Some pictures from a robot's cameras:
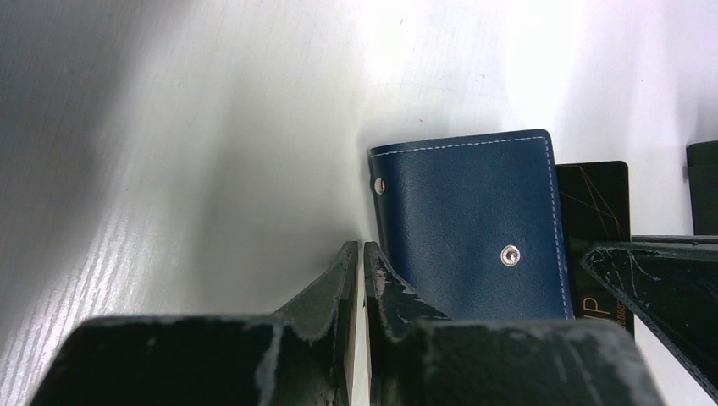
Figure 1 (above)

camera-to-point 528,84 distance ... 20.9 centimetres
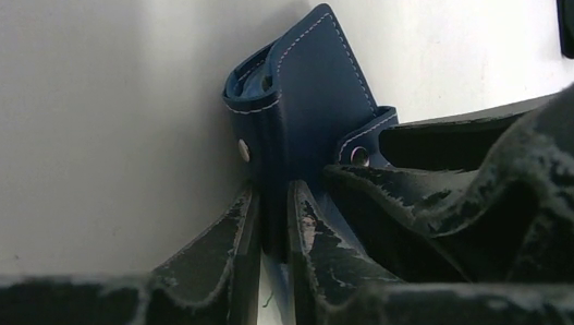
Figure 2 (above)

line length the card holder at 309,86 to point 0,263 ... 9.2 centimetres
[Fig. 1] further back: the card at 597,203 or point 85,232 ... the card at 597,203
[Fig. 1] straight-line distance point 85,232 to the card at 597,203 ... 18.4 centimetres
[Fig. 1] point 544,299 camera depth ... 15.2 centimetres
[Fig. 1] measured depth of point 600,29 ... 24.7 centimetres
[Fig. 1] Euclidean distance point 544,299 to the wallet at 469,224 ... 4.6 centimetres
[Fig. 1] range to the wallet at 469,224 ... 14.7 centimetres
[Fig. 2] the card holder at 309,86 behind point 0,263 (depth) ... 4.3 centimetres
